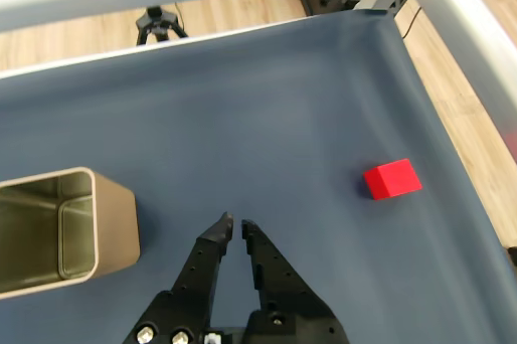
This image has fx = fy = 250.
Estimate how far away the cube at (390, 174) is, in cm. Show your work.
True size ≈ 3.0 cm
Opposite edges: (387, 163), (396, 196)
Apparent size = √((396 − 387)² + (196 − 163)²) = 34 px
Depth = focal length × true size ÷ apparent size = 250 × 3.0 ÷ 34 = 22.1 cm
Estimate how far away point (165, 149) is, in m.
0.244
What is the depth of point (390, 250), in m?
0.219
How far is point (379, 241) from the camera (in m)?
0.221
